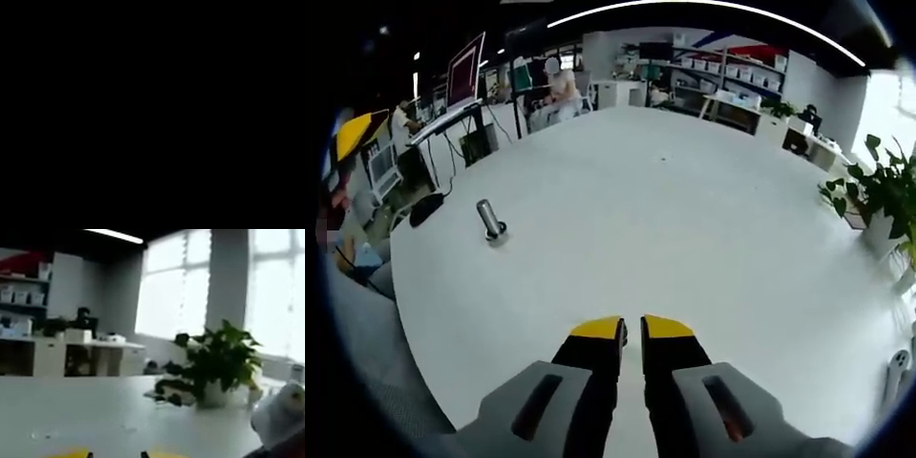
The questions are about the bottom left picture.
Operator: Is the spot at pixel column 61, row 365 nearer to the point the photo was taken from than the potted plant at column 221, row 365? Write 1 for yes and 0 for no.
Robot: 0
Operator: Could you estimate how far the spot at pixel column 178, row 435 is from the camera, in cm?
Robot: 65.2 cm.
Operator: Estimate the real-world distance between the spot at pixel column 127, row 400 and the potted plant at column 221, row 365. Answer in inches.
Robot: Just about 16.5 in.
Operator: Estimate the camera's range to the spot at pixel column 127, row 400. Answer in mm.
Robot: The spot at pixel column 127, row 400 sits about 900 mm away.
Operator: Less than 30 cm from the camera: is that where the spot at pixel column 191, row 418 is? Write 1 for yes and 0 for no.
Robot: 0
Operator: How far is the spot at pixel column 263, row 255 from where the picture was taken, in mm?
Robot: Maybe 2727 mm.
